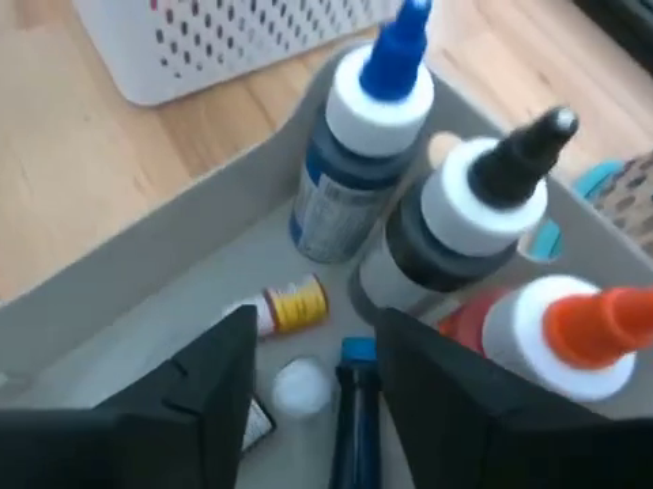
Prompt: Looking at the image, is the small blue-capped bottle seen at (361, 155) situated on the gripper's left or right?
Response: right

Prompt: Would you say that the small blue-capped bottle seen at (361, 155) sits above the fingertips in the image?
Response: yes

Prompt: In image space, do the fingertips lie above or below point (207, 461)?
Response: above

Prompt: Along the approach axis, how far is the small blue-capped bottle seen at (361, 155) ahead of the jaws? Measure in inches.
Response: 1.4 inches

